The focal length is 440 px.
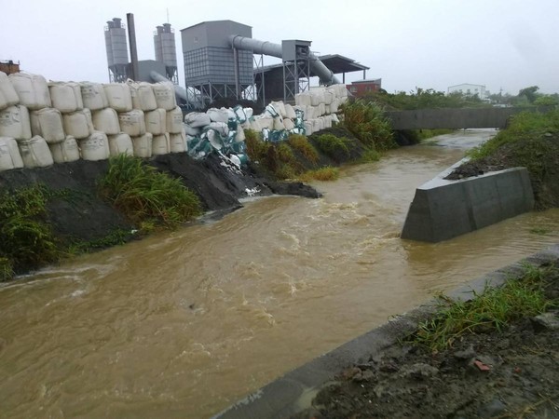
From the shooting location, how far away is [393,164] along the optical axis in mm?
14852

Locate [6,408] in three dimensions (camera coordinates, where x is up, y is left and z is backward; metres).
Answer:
(-1.39, 1.91, -3.08)

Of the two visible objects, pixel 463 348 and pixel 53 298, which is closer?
pixel 463 348

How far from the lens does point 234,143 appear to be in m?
10.9

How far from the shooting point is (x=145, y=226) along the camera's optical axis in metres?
7.11

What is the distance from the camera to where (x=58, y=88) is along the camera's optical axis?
22.9ft

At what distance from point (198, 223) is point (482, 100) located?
30570 mm

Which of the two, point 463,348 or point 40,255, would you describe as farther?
point 40,255

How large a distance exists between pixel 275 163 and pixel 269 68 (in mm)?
17546

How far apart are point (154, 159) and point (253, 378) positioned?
6.21 m

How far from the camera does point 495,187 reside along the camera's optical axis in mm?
7043

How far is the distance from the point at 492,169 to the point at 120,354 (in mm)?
6604

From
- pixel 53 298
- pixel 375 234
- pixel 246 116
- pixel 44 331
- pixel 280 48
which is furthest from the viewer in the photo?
pixel 280 48

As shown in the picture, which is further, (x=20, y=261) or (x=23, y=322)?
(x=20, y=261)

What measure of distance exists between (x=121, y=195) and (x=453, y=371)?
6.19 metres

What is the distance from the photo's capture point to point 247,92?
27625 millimetres

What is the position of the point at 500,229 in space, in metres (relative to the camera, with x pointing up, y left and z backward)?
(-0.31, -3.37, -6.70)

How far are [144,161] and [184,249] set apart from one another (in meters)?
2.63

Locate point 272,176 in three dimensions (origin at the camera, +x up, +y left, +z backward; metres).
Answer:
(0.87, 0.18, -11.62)

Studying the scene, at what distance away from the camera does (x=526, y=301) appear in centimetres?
311

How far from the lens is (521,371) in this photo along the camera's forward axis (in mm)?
2201

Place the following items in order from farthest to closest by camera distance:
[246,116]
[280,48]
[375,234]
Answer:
[280,48] → [246,116] → [375,234]

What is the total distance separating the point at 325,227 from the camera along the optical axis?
732cm
